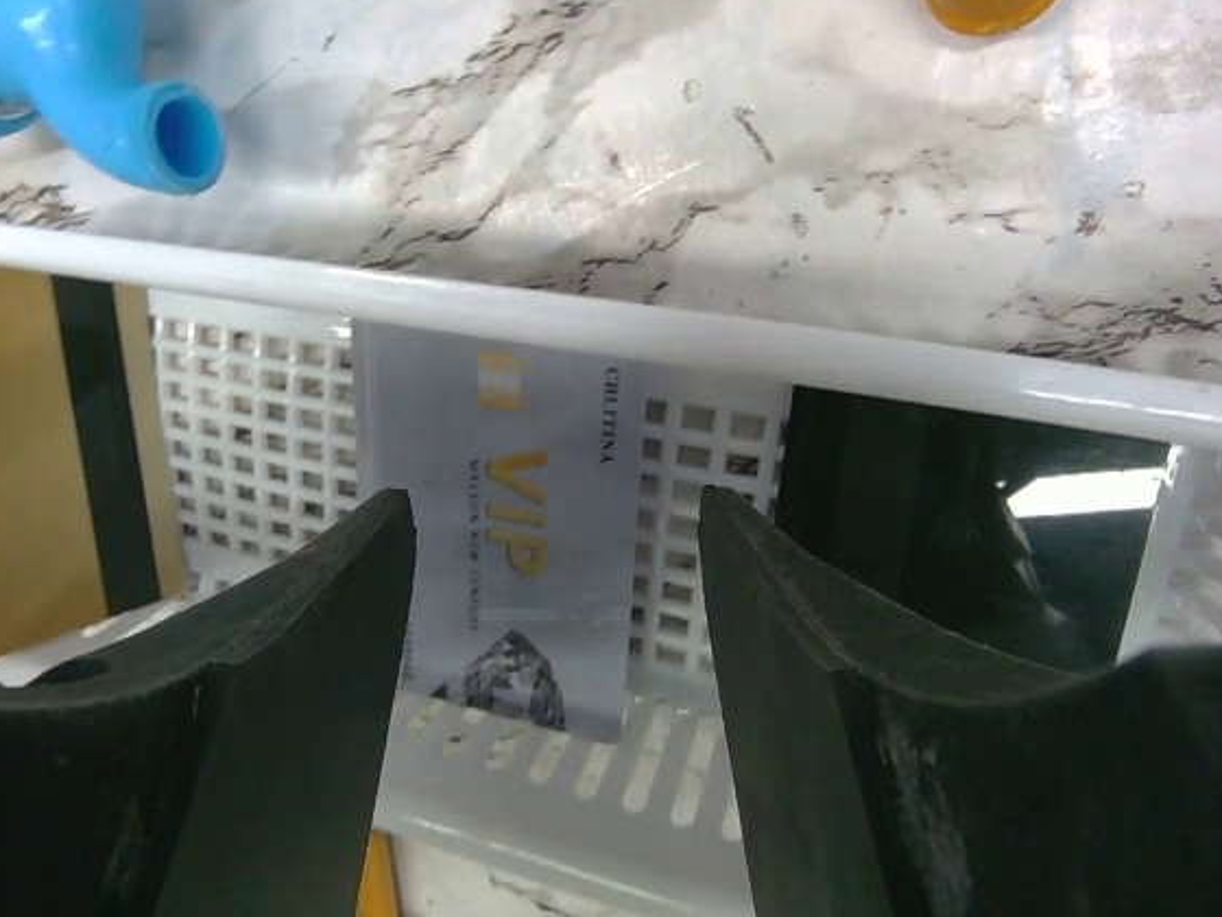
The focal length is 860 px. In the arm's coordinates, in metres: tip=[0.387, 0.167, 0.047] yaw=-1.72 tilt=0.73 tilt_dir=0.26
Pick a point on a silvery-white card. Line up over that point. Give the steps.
Silvery-white card: at (511, 442)
Going straight down, the gripper lands at: (582, 485)
Gap right in the picture ≈ -0.014 m
Gap up in the picture ≈ 0.007 m
Picture right, in the arm's axes = (cos(yaw), sin(yaw)) = (cos(-1.72), sin(-1.72)) = (-0.149, -0.989)
Picture up, in the arm's axes = (-sin(yaw), cos(yaw)) = (0.989, -0.149)
Move = gap right × picture right + gap up × picture up = -0.014 × (-0.149, -0.989) + 0.007 × (0.989, -0.149) = (0.009, 0.013) m
New position = tip + move = (0.387, 0.167) + (0.009, 0.013) = (0.396, 0.180) m
Distance to move = √(0.009² + 0.013²) = 0.016 m
Already lined up (within 0.02 m)? 0.016 < 0.02, so yes
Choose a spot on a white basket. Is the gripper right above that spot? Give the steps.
White basket: at (289, 431)
Going straight down, the gripper lands at: (582, 485)
Gap right in the picture ≈ -0.078 m
Gap up in the picture ≈ 0.001 m
Picture right, in the arm's axes = (cos(yaw), sin(yaw)) = (cos(-1.72), sin(-1.72)) = (-0.149, -0.989)
Picture up, in the arm's axes = (-sin(yaw), cos(yaw)) = (0.989, -0.149)
Move = gap right × picture right + gap up × picture up = -0.078 × (-0.149, -0.989) + 0.001 × (0.989, -0.149) = (0.013, 0.077) m
New position = tip + move = (0.387, 0.167) + (0.013, 0.077) = (0.400, 0.244) m
Distance to move = √(0.013² + 0.077²) = 0.078 m
Lined up (within 0.02 m)? 0.078 ≥ 0.02, so no
